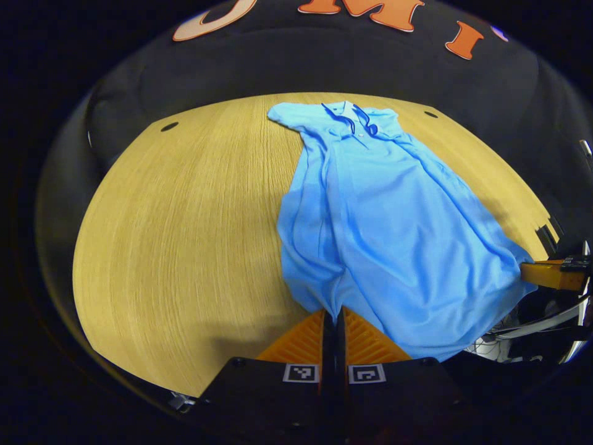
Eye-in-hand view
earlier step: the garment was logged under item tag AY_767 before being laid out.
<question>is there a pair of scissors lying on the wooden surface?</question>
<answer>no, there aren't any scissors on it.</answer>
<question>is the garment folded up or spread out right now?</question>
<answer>it's mostly spread out, with some creases and wrinkles.</answer>
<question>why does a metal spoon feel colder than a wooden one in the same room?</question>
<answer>metal conducts heat away from your hand faster than wood does.</answer>
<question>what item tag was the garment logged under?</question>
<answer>item tag AY_767</answer>
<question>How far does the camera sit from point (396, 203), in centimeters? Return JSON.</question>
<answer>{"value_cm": 21.6}</answer>
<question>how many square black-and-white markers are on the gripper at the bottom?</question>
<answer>two markers</answer>
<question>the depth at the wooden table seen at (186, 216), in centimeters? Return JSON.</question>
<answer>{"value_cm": 22.4}</answer>
